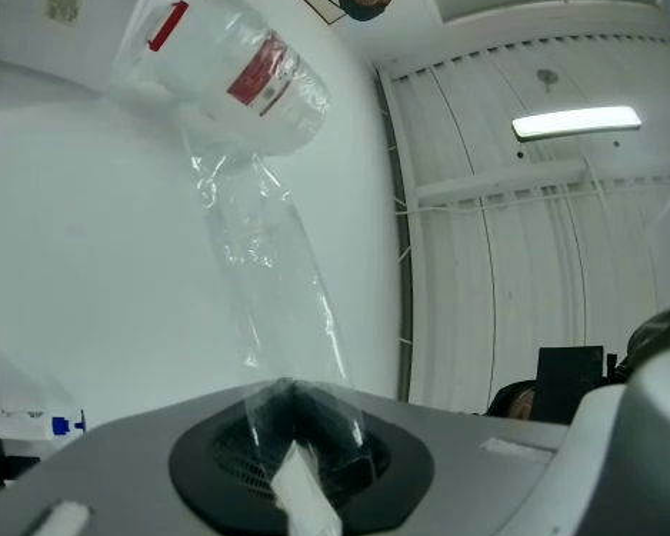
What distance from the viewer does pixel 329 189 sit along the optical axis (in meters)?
0.919

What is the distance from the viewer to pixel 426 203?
5.854ft

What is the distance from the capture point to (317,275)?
772mm

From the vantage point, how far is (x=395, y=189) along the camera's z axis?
189.5 centimetres

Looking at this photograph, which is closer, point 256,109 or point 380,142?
point 256,109

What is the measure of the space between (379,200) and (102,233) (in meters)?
1.490

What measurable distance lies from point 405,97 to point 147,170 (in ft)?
8.957

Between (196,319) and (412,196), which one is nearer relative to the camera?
(196,319)

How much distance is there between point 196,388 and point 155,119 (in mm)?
612

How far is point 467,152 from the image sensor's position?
1692 millimetres

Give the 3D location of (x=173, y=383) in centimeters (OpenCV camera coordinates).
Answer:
(-31.6, 23.6, 32.1)

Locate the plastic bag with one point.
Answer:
[266, 257]

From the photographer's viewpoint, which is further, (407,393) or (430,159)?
(430,159)

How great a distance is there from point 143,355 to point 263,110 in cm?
57.3

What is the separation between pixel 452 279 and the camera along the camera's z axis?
5.316 feet

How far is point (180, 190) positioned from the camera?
0.379 metres

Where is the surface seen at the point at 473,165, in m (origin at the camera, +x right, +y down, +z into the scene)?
(1.206, -0.869, 1.656)

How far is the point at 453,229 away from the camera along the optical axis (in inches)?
66.01
